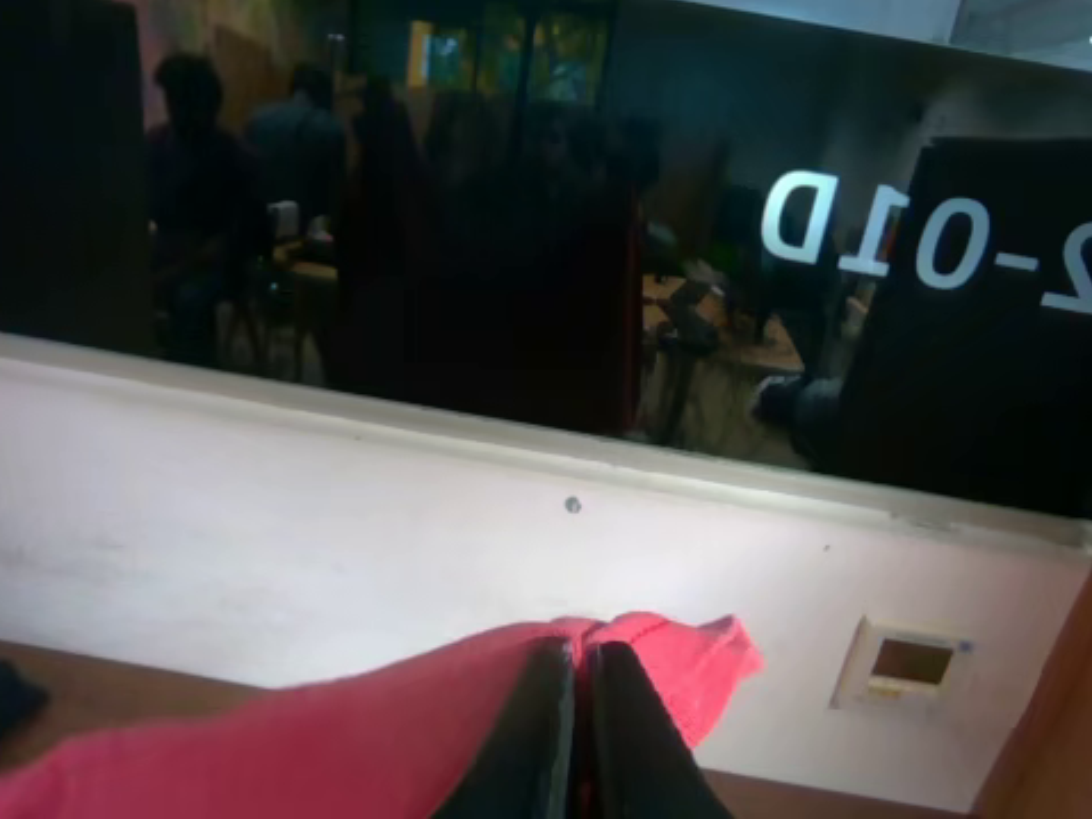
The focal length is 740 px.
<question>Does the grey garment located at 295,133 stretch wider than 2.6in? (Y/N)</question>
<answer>Y.</answer>
